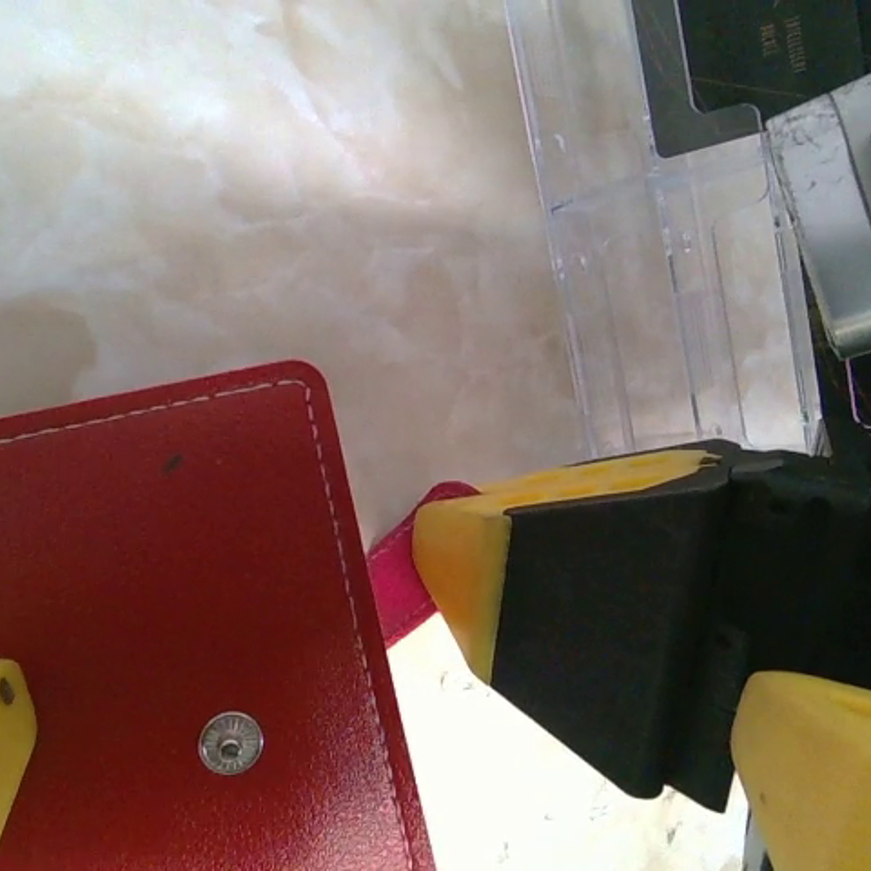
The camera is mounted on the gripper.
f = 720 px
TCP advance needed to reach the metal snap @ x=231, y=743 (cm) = 0.8
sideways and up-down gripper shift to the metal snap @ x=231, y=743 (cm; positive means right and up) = [-2.3, -1.8]
